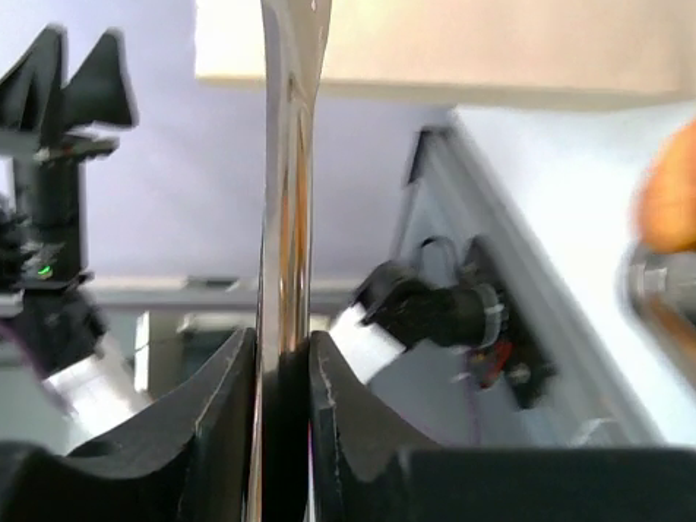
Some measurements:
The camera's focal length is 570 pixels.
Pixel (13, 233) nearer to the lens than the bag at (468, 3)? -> No.
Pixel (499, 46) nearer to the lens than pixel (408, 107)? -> Yes.
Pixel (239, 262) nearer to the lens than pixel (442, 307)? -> No.
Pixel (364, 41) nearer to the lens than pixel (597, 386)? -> Yes.
